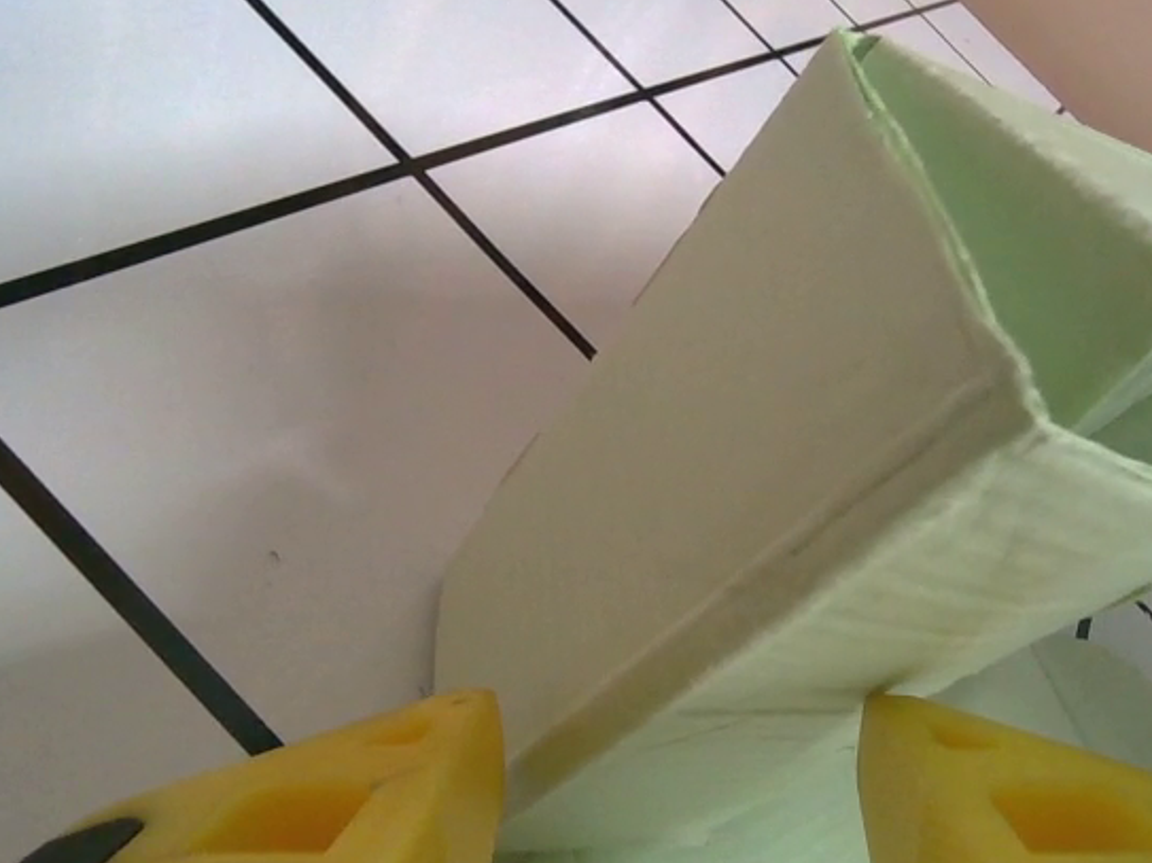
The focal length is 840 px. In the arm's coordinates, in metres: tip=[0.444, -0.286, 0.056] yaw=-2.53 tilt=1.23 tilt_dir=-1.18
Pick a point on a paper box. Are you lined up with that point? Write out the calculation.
Paper box: pixel (843, 403)
Going straight down, the gripper lands at: (681, 734)
Gap right in the picture: about -0.012 m, ignoring height (the point only appears right of the landing spot because of the viewpoint)
Gap up in the picture: about 0.009 m
Picture right, in the arm's axes = (cos(yaw), sin(yaw)) = (cos(-2.53), sin(-2.53)) = (-0.819, -0.574)
Picture up, in the arm's axes = (-sin(yaw), cos(yaw)) = (0.574, -0.819)
Move = gap right * picture right + gap up * picture up = -0.012 * (-0.819, -0.574) + 0.009 * (0.574, -0.819) = (0.015, 0.000) m
New position = tip + move = (0.444, -0.286) + (0.015, 0.000) = (0.459, -0.286) m
Distance to move = sqrt(0.015^2 + 0.000^2) = 0.015 m
Lined up (within 0.02 m)? 0.015 < 0.02, so yes
